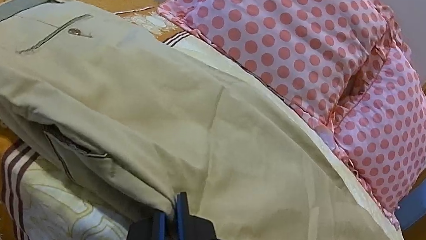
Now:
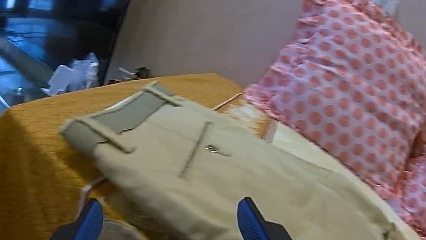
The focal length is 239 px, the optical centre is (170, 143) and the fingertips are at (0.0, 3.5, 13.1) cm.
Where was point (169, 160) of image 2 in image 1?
[19, 41]
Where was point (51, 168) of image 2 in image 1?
out of view
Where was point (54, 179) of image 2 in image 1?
out of view
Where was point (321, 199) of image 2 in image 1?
[213, 92]
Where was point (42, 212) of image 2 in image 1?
out of view
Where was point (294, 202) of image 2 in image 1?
[167, 86]
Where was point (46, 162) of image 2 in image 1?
out of view
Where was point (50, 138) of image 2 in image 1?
out of view
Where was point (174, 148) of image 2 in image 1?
[32, 33]
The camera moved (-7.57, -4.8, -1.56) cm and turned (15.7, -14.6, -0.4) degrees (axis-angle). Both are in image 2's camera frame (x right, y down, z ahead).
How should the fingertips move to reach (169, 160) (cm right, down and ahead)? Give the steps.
Match in image 1: (19, 41)
Lens distortion: too large to triangulate
Estimated depth ≈ 19.7 cm
Right of the camera = (x − centre x) × depth / focal length = (169 − 170) × 19.7 / 239 = -0.1 cm
Down from the camera = (y − centre y) × depth / focal length = (160 − 143) × 19.7 / 239 = 1.4 cm
Offset = (right, down, depth) − fingertips = (-0.1, 1.4, 19.7) − (0.0, 3.5, 13.1) = (-0.1, -2.1, 6.6) cm
Between the fingers? no
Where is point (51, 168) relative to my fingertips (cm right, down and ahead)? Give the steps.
Match in image 1: out of view, so can't triangulate
Estimated depth ≈ 17.7 cm
Right of the camera ≈ -9.8 cm
Down from the camera ≈ 2.0 cm
Offset = (right, down, depth) − fingertips = (-9.8, 2.0, 17.7) − (0.0, 3.5, 13.1) = (-9.8, -1.5, 4.6) cm
Between the fingers? no
